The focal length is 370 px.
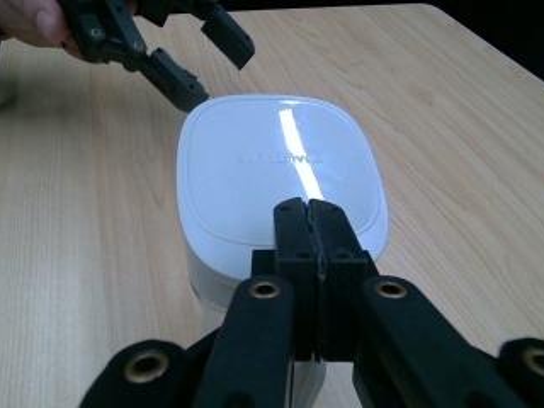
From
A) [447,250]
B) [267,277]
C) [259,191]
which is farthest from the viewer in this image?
[447,250]

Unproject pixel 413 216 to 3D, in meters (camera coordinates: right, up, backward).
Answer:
(0.111, -0.010, -0.287)

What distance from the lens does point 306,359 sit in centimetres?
8.1

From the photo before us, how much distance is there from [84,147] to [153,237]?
0.112 metres

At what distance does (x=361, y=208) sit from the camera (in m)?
0.140

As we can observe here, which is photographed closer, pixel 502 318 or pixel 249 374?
pixel 249 374

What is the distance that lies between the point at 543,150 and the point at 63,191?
0.432 metres

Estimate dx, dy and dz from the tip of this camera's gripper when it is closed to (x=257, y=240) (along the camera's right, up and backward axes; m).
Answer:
(-0.014, -0.006, -0.012)

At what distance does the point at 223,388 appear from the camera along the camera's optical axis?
0.162 ft

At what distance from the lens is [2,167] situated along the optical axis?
28.1 cm

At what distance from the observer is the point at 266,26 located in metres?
0.479

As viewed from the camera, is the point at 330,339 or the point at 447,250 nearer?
the point at 330,339

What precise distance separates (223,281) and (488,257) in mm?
229

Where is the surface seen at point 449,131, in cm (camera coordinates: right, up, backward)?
(17.7, 7.2, -36.5)

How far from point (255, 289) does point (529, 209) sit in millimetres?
318

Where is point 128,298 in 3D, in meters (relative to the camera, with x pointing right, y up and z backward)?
(-0.086, -0.057, -0.223)

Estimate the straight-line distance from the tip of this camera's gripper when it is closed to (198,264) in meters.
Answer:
0.039

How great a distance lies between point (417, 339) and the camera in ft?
0.187

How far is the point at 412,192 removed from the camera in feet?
0.999

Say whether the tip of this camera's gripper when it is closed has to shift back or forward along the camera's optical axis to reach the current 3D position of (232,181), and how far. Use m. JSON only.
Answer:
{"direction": "forward", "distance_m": 0.032}

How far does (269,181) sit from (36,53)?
1.228 feet

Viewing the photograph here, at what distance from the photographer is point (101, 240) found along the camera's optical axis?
24.8 centimetres

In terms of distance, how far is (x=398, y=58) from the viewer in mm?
456

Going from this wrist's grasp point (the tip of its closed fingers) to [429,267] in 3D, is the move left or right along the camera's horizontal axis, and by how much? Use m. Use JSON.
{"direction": "right", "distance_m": 0.100}

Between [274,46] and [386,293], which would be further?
[274,46]

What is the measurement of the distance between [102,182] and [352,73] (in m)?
0.293

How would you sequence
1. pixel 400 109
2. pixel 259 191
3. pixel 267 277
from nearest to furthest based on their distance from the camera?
pixel 267 277
pixel 259 191
pixel 400 109
